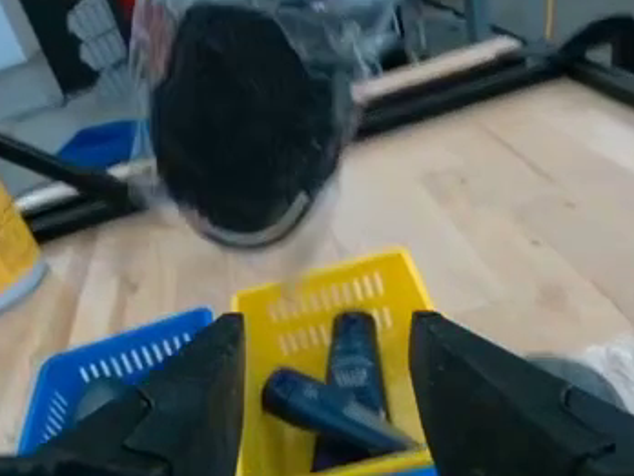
Before grasping the yellow tray seen at x=372, y=285, should you move the gripper right?
yes

How far must you still advance to be level with the yellow tray seen at x=372, y=285?
That'd be 238 mm.

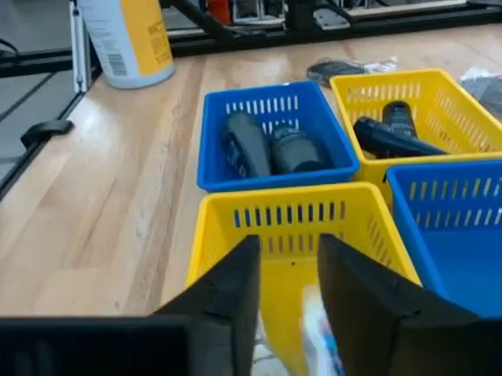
Before grasping the blue tray seen at x=491, y=214, should you move the gripper right?
yes

How far must you still advance to be level with the yellow tray seen at x=287, y=214?
That'd be 109 mm.

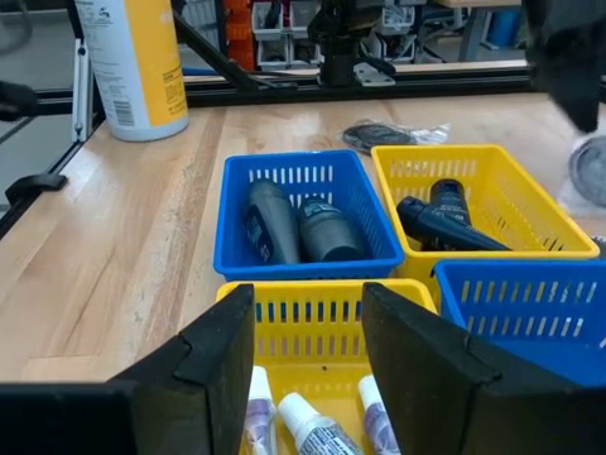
Before grasping the little white tube seen at x=260, y=411, should you move the gripper right?
no

How far must you still advance to be level with the blue tray seen at x=325, y=175?
That'd be 260 mm.

